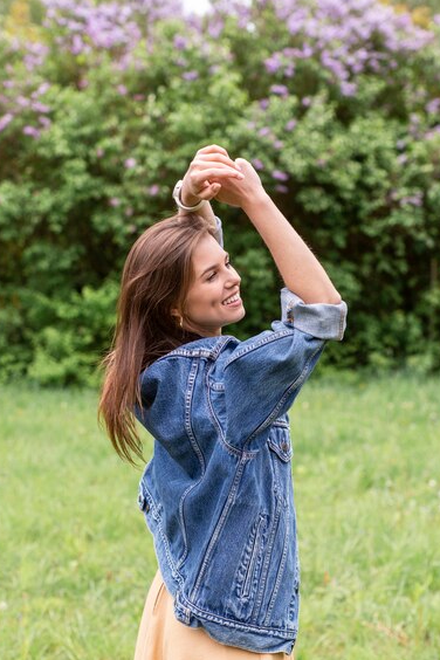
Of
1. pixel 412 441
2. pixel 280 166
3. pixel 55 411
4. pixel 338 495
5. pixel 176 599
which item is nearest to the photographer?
pixel 176 599

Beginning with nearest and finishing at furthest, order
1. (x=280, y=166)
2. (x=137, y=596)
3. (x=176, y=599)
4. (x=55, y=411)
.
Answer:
(x=176, y=599), (x=137, y=596), (x=55, y=411), (x=280, y=166)

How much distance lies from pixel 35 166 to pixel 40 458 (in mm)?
3841

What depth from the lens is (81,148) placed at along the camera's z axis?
23.9ft

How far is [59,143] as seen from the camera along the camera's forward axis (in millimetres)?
7198

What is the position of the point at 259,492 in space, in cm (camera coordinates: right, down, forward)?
(7, 29, 150)

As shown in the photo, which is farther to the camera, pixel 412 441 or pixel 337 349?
pixel 337 349

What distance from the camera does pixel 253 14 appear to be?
25.4ft

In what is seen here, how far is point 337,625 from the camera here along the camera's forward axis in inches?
116

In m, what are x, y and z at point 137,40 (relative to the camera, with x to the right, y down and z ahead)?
(-0.76, -2.65, 7.77)

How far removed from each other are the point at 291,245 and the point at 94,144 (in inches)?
249

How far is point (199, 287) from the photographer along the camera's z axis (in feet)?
5.17

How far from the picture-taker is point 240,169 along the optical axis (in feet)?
4.71

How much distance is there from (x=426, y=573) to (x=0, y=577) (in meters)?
1.70

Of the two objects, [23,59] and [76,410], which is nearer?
[76,410]

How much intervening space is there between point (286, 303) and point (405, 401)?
487cm

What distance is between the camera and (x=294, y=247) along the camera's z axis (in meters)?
1.40

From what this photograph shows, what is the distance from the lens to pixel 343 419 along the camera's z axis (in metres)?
5.51

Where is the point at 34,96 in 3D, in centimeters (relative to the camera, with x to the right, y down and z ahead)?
(-163, -206, 748)

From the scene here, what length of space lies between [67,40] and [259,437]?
23.3 feet

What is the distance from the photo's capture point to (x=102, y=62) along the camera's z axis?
7527 mm

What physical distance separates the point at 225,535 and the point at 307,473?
311cm

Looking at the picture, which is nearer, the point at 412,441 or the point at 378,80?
the point at 412,441
